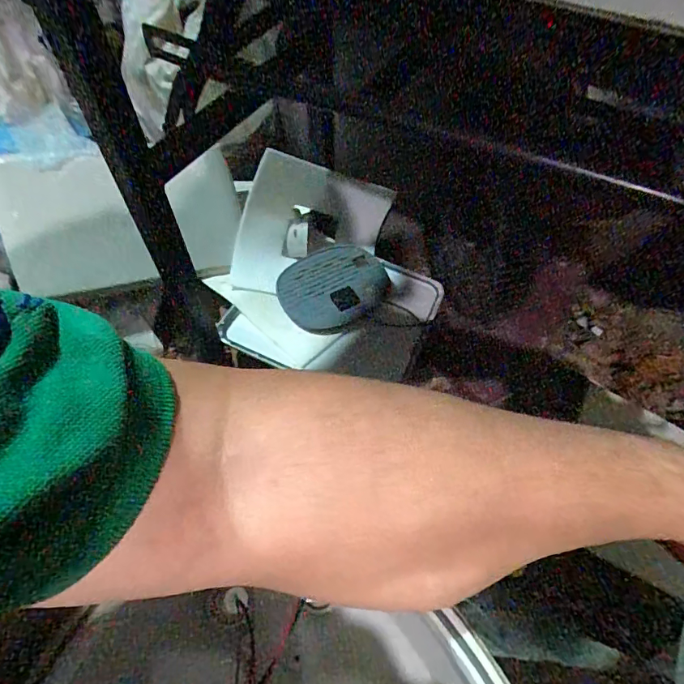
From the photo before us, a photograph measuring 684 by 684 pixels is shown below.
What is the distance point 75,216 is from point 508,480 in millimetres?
737

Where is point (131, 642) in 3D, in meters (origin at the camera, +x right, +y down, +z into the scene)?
(-0.134, 0.192, 0.295)

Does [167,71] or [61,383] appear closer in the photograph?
[61,383]

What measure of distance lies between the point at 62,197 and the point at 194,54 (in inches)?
17.33

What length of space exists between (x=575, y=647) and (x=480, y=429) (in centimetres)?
23.7

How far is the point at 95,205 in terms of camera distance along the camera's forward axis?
2.256 ft

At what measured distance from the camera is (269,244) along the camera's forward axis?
79.6 centimetres

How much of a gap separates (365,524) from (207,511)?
0.061 meters

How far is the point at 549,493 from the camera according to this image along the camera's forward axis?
20.9 centimetres

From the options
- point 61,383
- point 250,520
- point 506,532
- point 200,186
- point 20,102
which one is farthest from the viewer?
point 20,102

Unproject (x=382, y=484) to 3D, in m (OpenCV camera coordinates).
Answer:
(0.016, 0.056, 0.182)

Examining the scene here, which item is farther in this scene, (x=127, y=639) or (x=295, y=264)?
(x=295, y=264)

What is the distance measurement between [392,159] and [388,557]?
65.2 cm

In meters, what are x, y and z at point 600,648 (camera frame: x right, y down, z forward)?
(0.183, 0.217, 0.326)

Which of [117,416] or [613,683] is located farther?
[613,683]

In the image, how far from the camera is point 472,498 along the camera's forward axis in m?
0.193

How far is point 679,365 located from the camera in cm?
85.8

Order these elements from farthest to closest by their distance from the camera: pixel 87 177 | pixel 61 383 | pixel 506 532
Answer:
pixel 87 177, pixel 506 532, pixel 61 383

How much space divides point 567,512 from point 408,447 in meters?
0.088

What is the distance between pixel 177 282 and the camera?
59.9cm

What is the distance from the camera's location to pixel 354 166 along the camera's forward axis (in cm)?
73.1

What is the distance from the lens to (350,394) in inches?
7.73

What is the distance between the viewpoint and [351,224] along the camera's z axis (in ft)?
2.780
